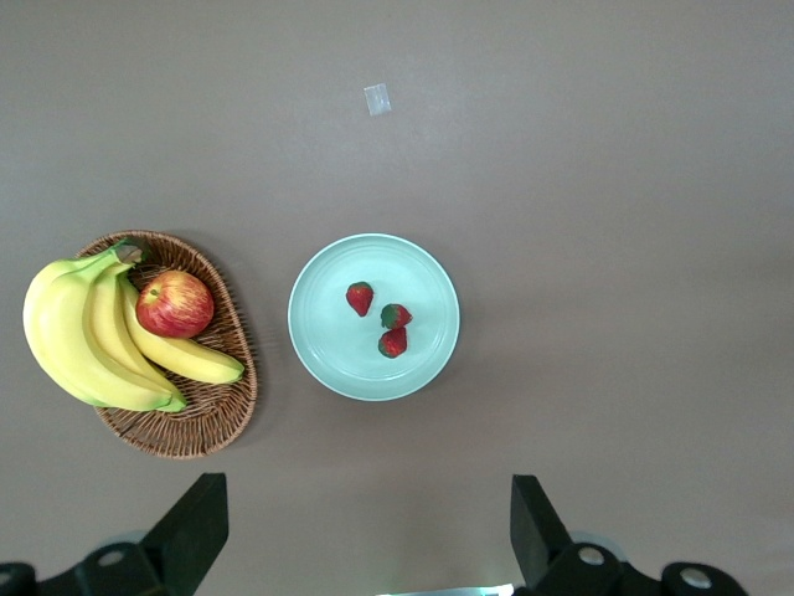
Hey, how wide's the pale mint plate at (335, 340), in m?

0.198 m

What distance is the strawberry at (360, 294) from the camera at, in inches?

21.3 in

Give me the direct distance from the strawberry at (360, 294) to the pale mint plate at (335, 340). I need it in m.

0.076 m

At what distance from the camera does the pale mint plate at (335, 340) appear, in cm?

58.2 cm

